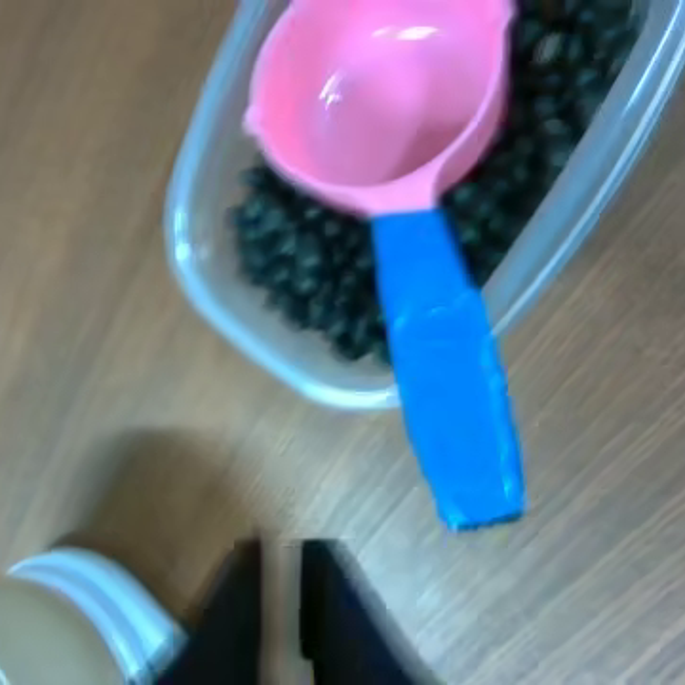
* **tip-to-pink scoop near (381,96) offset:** Right: 0.03 metres, up: 0.06 metres, forward: 0.14 metres.
